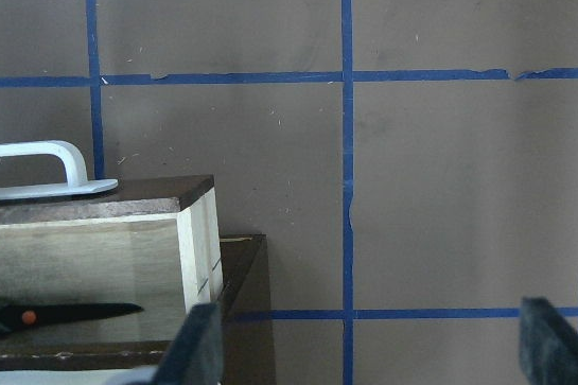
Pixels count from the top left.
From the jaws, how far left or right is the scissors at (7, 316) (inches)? Left 9.7 inches
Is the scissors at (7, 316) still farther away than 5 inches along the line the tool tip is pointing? Yes
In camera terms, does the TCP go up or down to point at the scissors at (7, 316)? Down
